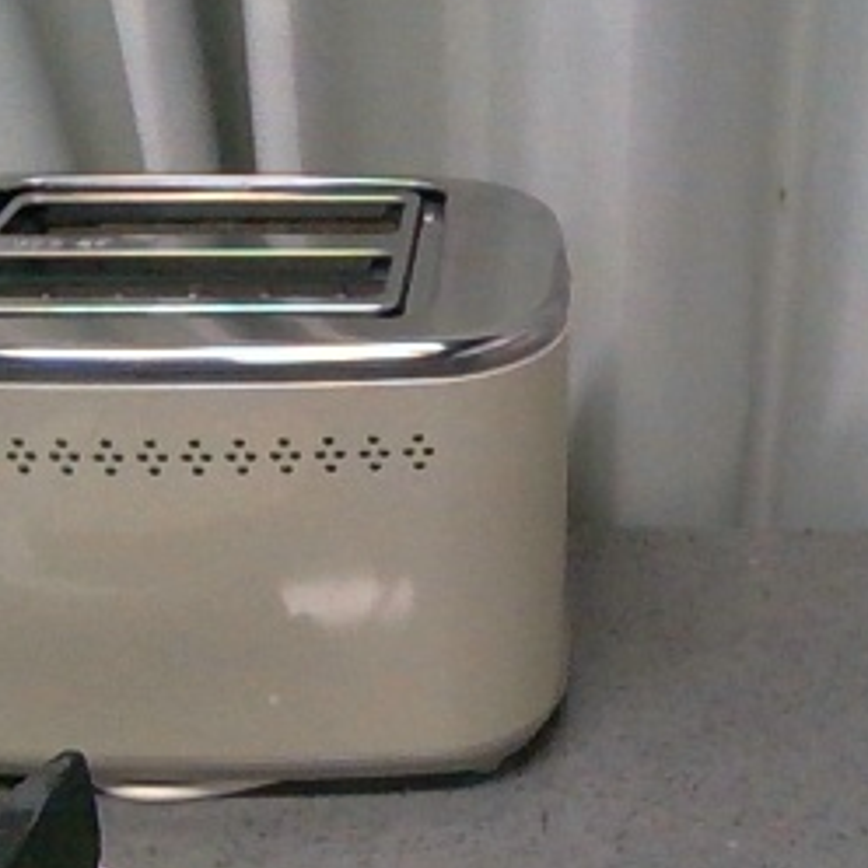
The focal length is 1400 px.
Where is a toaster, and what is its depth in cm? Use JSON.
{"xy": [187, 460], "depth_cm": 42.3}
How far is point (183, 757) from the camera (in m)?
0.487
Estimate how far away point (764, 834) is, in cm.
48.8
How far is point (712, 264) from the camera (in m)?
0.632
